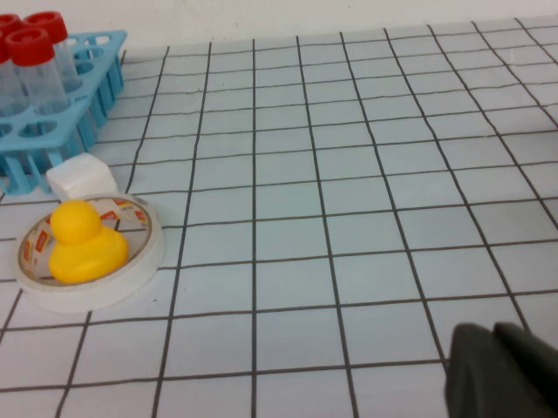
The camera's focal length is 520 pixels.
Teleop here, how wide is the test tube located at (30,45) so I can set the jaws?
2.3 centimeters.

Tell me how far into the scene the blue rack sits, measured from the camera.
33.4 centimeters.

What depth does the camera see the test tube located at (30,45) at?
33.2 centimeters.

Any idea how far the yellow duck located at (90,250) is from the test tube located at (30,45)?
14.1 centimeters.

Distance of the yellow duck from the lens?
29.4 centimeters.

